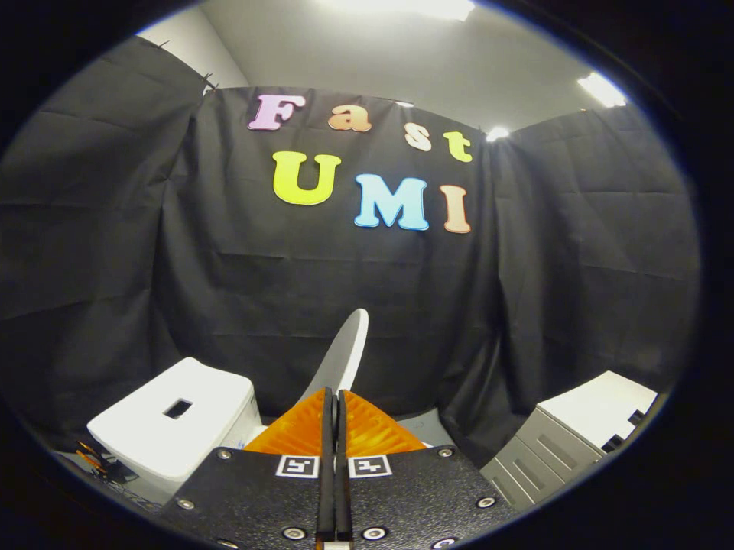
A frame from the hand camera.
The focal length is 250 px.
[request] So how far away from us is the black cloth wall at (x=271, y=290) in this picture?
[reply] 41.5 inches.
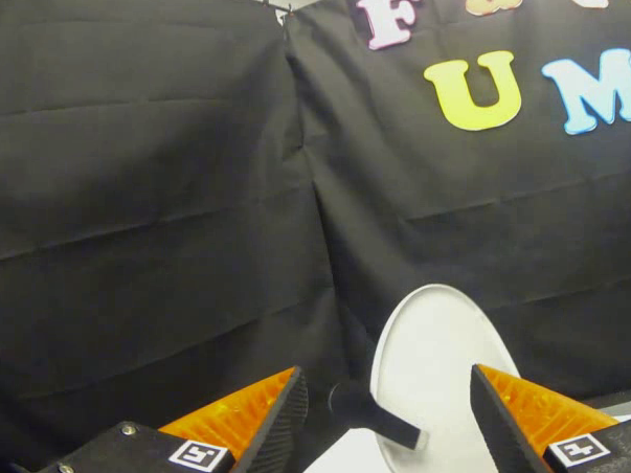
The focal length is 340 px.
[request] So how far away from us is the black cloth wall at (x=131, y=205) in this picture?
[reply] 29.6 inches.
